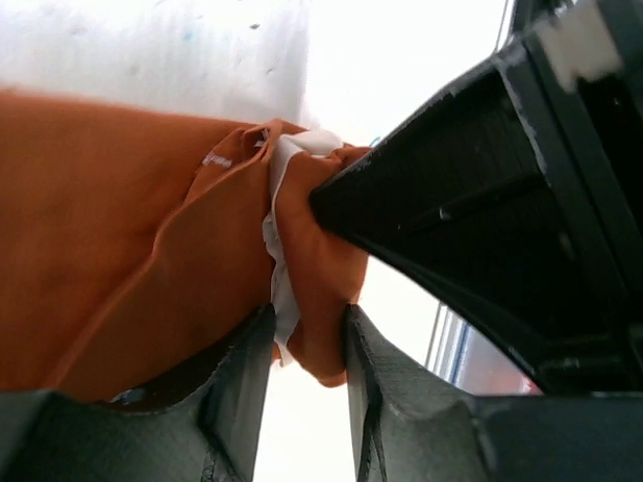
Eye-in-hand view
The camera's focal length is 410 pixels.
Q: How far does point (473, 357) lie from the point of view of this shot in centimetres? Round it.
A: 41 centimeters
Q: Q: distance between point (217, 145) and point (392, 198) in centimetres? Round it.
A: 5 centimeters
Q: Find the depth of point (453, 119). (Unit: centimetres) Round it.
A: 9 centimeters
